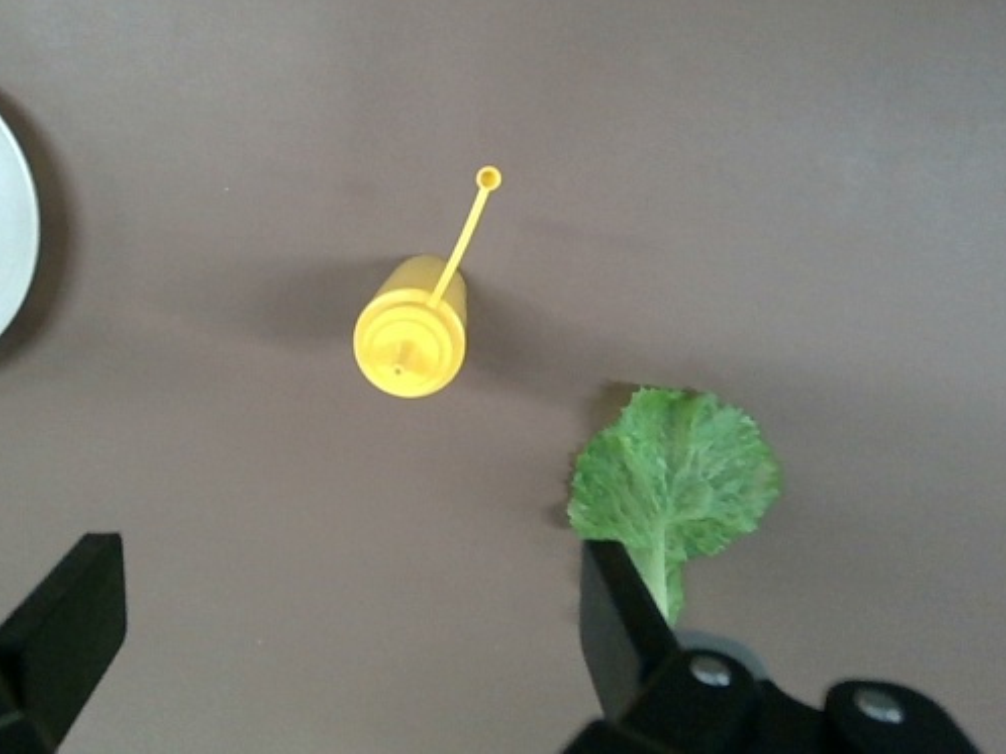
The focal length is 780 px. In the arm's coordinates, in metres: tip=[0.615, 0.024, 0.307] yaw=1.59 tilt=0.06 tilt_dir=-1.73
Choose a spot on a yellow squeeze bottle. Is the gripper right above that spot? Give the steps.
Yellow squeeze bottle: at (409, 330)
Where the gripper would land: (404, 379)
Offset right in the image: about 0.001 m
Offset up in the image: about 0.020 m
Image right, in the arm's axes = (cos(yaw), sin(yaw)) = (cos(1.59), sin(1.59)) = (-0.019, 1.000)
Image up, in the arm's axes = (-sin(yaw), cos(yaw)) = (-1.000, -0.019)
Move = offset right * image right + offset up * image up = 0.001 * (-0.019, 1.000) + 0.020 * (-1.000, -0.019) = (-0.020, 0.001) m
New position = tip + move = (0.615, 0.024) + (-0.020, 0.001) = (0.595, 0.025) m
Distance to move = sqrt((-0.020)^2 + 0.001^2) = 0.02002 m
Lined up (within 0.02 m)? 0.02002 >= 0.02, so no
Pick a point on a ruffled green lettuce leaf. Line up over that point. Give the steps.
Ruffled green lettuce leaf: at (671, 474)
Where the gripper would land: (404, 379)
Offset right in the image: about 0.146 m
Offset up in the image: about -0.089 m
Image right, in the arm's axes = (cos(yaw), sin(yaw)) = (cos(1.59), sin(1.59)) = (-0.019, 1.000)
Image up, in the arm's axes = (-sin(yaw), cos(yaw)) = (-1.000, -0.019)
Move = offset right * image right + offset up * image up = 0.146 * (-0.019, 1.000) + (-0.089) * (-1.000, -0.019) = (0.086, 0.148) m
New position = tip + move = (0.615, 0.024) + (0.086, 0.148) = (0.701, 0.172) m
Distance to move = sqrt(0.086^2 + 0.148^2) = 0.171 m
Lined up to begin with (within 0.02 m)? 0.171 >= 0.02, so no
